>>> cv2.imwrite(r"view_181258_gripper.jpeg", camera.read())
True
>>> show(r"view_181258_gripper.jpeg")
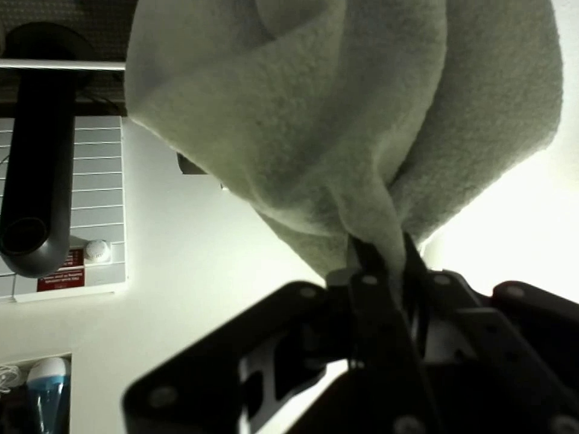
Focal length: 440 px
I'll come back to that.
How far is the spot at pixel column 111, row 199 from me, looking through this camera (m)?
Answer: 1.51
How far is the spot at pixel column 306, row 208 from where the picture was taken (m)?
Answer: 0.15
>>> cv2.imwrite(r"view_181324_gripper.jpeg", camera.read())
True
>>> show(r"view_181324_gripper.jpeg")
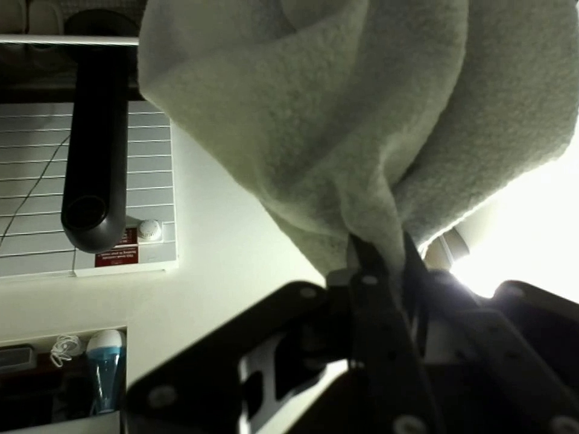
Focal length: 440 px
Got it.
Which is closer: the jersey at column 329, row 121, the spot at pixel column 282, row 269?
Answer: jersey at column 329, row 121
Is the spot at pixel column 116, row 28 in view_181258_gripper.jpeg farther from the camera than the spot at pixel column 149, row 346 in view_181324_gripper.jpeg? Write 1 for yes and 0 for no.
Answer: 1
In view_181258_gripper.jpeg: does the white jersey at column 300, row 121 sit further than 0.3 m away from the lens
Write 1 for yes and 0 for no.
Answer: 0
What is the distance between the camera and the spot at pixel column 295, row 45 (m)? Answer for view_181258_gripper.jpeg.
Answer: 0.15
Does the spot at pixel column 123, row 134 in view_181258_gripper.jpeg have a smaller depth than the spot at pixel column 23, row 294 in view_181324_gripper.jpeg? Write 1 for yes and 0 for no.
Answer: 0
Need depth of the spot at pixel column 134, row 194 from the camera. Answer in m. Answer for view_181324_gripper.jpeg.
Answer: 1.50
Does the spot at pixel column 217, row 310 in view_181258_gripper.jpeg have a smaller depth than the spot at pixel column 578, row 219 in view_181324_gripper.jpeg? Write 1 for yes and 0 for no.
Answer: 0
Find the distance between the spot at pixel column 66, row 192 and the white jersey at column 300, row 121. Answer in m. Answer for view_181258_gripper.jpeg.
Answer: 1.31
